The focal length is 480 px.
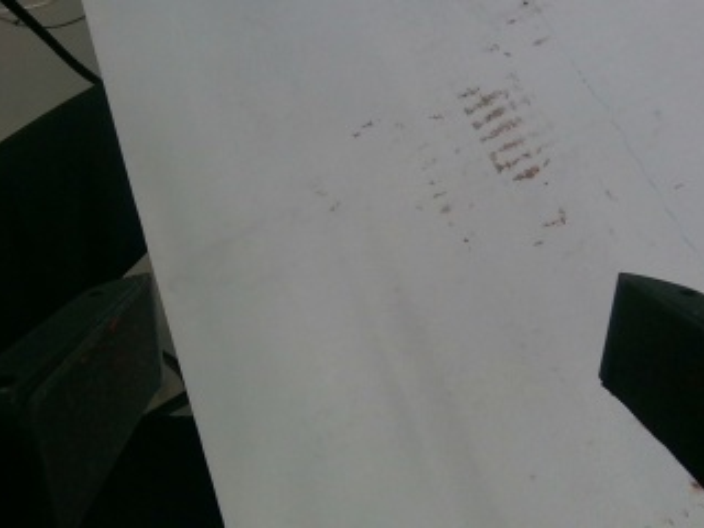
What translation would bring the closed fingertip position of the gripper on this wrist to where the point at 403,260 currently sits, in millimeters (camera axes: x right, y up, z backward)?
(26, 8, -174)

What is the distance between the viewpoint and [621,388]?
3.67 inches

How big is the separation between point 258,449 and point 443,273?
0.145 metres

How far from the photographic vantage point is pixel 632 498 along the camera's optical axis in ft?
0.802

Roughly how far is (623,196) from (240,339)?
0.241 meters

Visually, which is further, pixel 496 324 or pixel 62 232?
pixel 62 232

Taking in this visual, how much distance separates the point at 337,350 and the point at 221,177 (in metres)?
0.138

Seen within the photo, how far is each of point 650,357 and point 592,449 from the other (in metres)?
0.199

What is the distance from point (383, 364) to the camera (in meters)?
0.272

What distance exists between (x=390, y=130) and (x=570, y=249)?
13.1cm

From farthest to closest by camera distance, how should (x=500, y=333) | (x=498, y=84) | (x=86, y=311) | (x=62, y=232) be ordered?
(x=62, y=232)
(x=498, y=84)
(x=500, y=333)
(x=86, y=311)

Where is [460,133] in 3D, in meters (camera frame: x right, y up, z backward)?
(0.069, 0.083, -0.304)

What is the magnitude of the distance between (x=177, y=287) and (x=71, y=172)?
0.774 ft

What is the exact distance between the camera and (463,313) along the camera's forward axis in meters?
0.275

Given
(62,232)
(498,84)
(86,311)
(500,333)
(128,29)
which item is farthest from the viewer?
(62,232)

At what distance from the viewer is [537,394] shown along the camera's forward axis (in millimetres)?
261

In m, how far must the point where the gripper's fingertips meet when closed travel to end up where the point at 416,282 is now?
0.173

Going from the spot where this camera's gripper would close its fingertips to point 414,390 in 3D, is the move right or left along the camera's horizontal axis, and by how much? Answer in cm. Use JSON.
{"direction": "right", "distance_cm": 3.0}

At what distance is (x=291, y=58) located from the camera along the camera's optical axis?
33.1 centimetres

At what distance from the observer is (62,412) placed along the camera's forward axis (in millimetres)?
60

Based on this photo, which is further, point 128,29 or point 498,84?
point 128,29

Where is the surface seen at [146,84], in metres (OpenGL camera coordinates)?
(-0.148, 0.129, -0.338)

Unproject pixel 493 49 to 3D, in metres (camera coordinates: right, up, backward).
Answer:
(0.094, 0.142, -0.318)

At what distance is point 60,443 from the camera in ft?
0.197

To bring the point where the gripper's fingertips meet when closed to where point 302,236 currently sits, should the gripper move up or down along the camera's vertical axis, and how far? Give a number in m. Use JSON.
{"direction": "up", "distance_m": 0.023}

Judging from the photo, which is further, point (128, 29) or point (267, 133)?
point (128, 29)

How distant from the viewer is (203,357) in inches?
11.13
